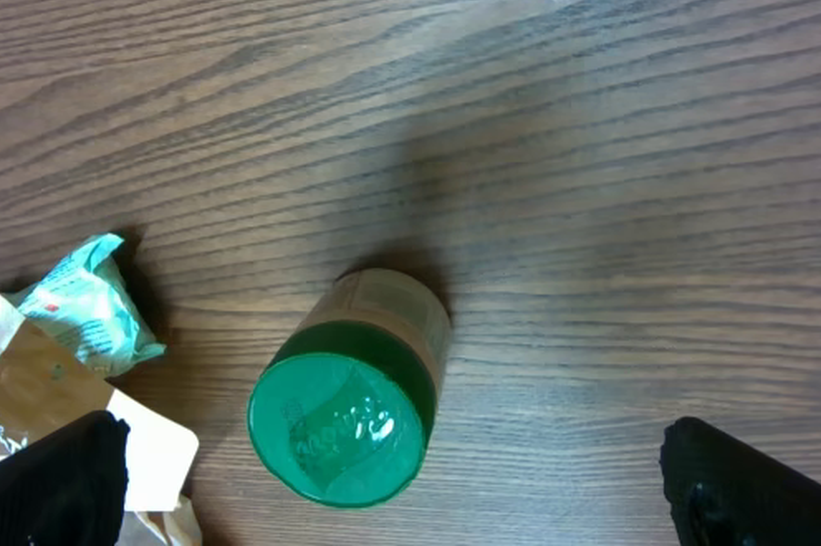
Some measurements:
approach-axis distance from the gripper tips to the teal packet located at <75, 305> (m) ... 0.145
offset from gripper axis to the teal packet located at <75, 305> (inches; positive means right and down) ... (-6.2, 2.3)
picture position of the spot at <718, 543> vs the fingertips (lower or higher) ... lower
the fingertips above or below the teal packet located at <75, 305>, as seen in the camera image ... below
